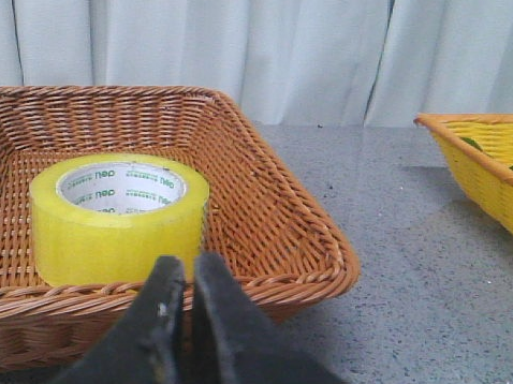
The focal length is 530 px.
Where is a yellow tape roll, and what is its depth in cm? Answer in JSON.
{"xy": [87, 241], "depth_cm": 28.9}
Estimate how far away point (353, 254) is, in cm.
27.1
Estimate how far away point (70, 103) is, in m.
0.52
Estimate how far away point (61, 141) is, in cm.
52.1
